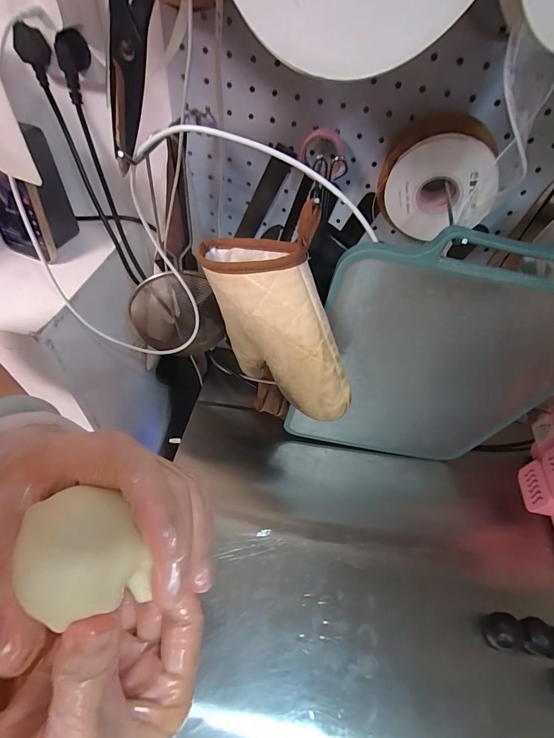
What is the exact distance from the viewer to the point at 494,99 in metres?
0.35

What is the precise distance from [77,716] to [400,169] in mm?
432

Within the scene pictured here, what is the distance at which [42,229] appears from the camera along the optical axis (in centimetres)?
41.7

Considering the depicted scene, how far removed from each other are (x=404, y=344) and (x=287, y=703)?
0.41 metres

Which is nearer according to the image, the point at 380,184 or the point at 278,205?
the point at 380,184

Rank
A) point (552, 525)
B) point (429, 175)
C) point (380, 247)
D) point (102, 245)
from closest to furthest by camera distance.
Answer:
point (380, 247), point (429, 175), point (102, 245), point (552, 525)

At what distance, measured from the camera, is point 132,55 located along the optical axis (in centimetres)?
24.5

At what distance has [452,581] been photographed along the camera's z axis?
0.66 meters

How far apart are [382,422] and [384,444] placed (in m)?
0.07

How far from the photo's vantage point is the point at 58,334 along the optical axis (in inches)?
16.00

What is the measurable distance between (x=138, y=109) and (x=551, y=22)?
10.69 inches

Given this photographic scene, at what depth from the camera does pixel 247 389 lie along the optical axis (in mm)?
672

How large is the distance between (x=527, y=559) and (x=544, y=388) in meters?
0.33

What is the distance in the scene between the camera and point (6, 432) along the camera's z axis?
0.20m

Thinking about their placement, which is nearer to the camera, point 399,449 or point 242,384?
point 399,449

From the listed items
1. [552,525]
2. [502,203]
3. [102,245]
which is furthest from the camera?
[552,525]

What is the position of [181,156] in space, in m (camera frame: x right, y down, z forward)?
(-0.093, -0.208, 0.343)

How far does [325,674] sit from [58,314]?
0.51 metres

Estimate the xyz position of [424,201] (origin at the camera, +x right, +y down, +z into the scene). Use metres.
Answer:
(0.156, -0.177, 0.370)

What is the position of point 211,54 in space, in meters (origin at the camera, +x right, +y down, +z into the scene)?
(-0.068, -0.328, 0.365)

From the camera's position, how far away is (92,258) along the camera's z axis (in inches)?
18.24

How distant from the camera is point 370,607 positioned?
445 millimetres

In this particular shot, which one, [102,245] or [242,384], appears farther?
[242,384]
